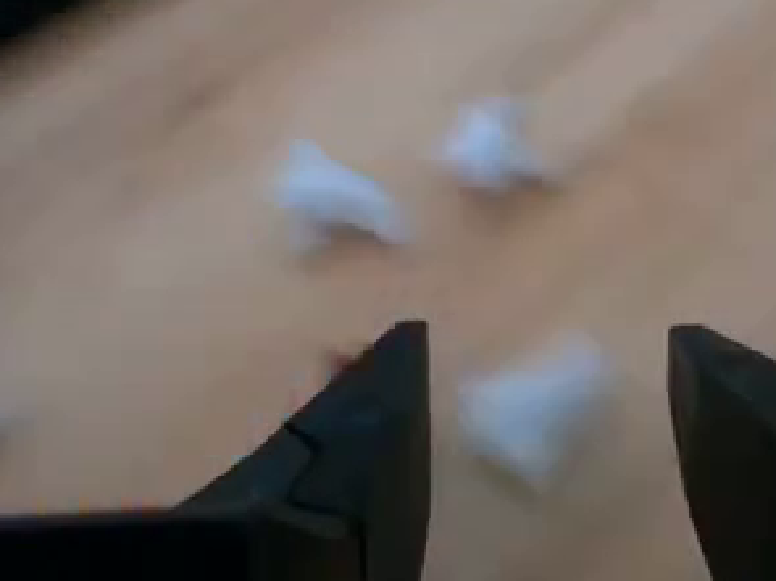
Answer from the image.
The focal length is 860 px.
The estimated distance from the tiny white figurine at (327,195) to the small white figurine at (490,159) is 0.038 m.
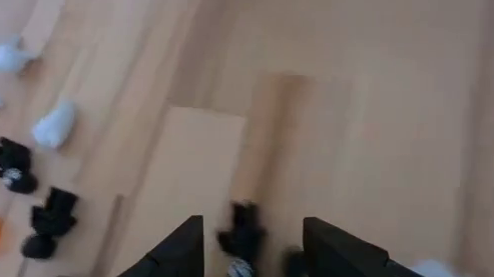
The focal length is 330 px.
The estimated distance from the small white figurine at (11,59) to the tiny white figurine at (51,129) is 0.063 m.
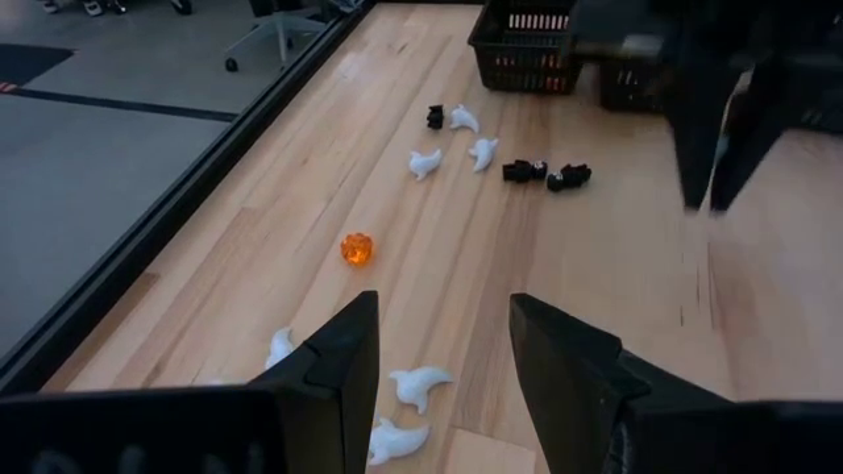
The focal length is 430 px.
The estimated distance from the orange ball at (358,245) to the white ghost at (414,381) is 0.105 m.
